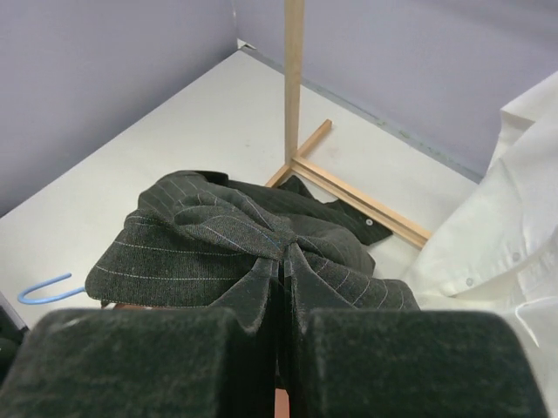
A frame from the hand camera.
Question: Figure out the depth difference between point 177,282 and the closer point 72,374
Answer: Around 10.5 centimeters.

Question: How far from point 392,78 is point 96,116?
Answer: Around 61.1 centimeters.

Question: By how much does the camera's distance to point 96,116 exceed its distance to point 12,112?
Answer: Around 12.5 centimeters.

Question: Check if point 392,78 is closer to camera than point 544,296.
Answer: No.

Question: How far back from the lens is point 322,43?
Answer: Around 73.1 centimeters.

Question: Tell me the distance between point 72,374 and point 177,282.
Answer: Around 10.9 centimeters.

Question: Quick check: how far is point 544,296 from point 322,43?
Answer: Around 62.0 centimeters.

